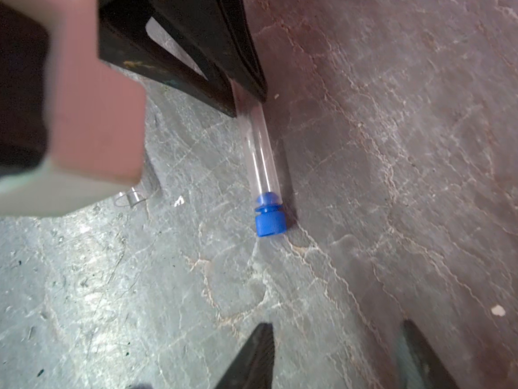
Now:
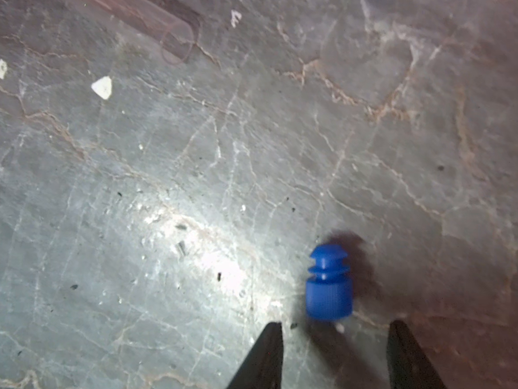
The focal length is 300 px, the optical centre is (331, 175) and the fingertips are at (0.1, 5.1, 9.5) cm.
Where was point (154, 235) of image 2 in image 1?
[19, 308]
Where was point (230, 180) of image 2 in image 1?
[100, 304]
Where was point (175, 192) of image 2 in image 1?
[58, 288]
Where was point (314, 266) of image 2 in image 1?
out of view
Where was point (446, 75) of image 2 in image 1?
[274, 324]
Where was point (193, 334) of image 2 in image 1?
out of view
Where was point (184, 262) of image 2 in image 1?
[24, 344]
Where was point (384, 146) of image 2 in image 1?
[212, 347]
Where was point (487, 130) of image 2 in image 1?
[278, 378]
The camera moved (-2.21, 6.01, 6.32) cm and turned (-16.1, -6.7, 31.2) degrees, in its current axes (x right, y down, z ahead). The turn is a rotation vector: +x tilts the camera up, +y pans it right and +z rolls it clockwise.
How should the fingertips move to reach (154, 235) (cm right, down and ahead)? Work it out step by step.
Match in image 1: (19, 308)
Lens distortion: small
Corrected for the turn = (19, 308) rotated by (16.1, 6.7, -31.2) degrees = (183, 315)
Disparity in y = 315 - 235 = 80 px
Pixels from centre = 315 - 175 = 140 px
Depth = (focal length * move down - pixels from centre * move ahead) / disparity = (300 * 6.01 - 140 * 6.32) / 80 = (1803 - 884.8) / 80 = 918.2 / 80 = 11.5 cm
Right of the camera ~ -6.9 cm
Down from the camera ~ 2.1 cm
From the fingertips = (right, down, depth) - fingertips = (-6.9, 2.1, 11.5) - (0.1, 5.1, 9.5) = (-7.0, -3.0, 2.0) cm
Between the fingers? no
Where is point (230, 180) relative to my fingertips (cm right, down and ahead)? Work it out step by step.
Match in image 1: (100, 304)
Lens distortion: small, but non-square pixels can throw off triangulation
Depth ~ 11.4 cm
Right of the camera = (x - centre x) * depth / focal length = (230 - 331) * 11.4 / 300 = -3.8 cm
Down from the camera = (y - centre y) * depth / focal length = (180 - 175) * 11.4 / 300 = 0.2 cm
From the fingertips = (right, down, depth) - fingertips = (-3.8, 0.2, 11.4) - (0.1, 5.1, 9.5) = (-3.9, -4.9, 1.9) cm
Between the fingers? no
